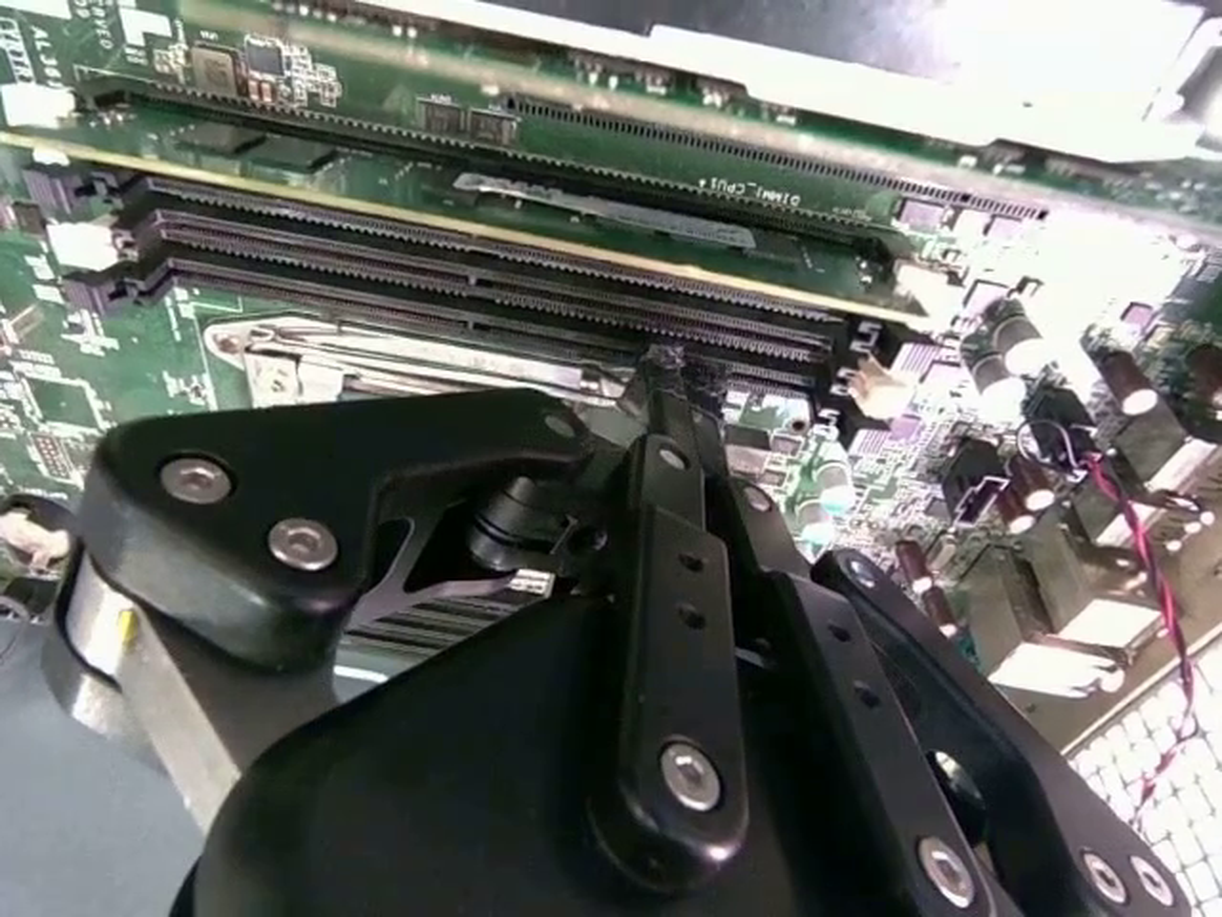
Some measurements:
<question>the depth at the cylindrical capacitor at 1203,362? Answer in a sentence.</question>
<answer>The z-distance from the camera to the cylindrical capacitor at 1203,362 is 5.7 inches.</answer>
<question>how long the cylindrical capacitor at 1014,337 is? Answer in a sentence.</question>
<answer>In real life, the cylindrical capacitor at 1014,337 is about 0.5 inches long.</answer>
